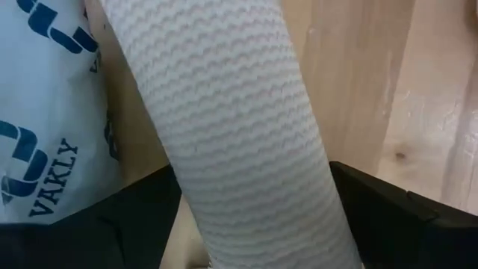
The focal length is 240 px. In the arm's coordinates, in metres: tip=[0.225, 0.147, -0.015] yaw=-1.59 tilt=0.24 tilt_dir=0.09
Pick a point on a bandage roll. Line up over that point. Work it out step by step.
Bandage roll: at (232, 128)
Where the gripper would land: (261, 175)
Gap right in the image ≈ -0.010 m
Gap up in the image ≈ 0.025 m
Image right, in the arm's axes = (cos(yaw), sin(yaw)) = (cos(-1.59), sin(-1.59)) = (-0.019, -1.000)
Image up, in the arm's axes = (-sin(yaw), cos(yaw)) = (1.000, -0.019)
Move = gap right × image right + gap up × image up = -0.010 × (-0.019, -1.000) + 0.025 × (1.000, -0.019) = (0.025, 0.010) m
New position = tip + move = (0.225, 0.147) + (0.025, 0.010) = (0.250, 0.157) m
Distance to move = √(0.025² + 0.010²) = 0.027 m
Lined up already (within 0.02 m)? 0.027 ≥ 0.02, so no
